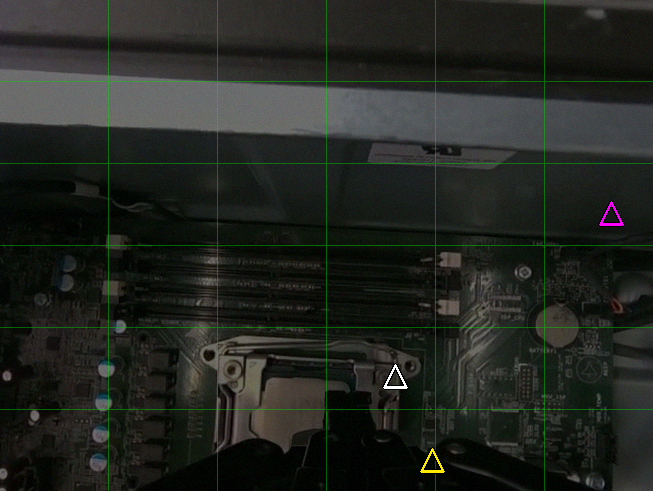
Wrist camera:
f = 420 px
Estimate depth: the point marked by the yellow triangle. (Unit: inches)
About 4.2 inches.
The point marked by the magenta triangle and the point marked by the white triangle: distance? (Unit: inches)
About 4.2 inches.
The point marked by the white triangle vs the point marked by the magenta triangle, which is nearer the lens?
The point marked by the magenta triangle.
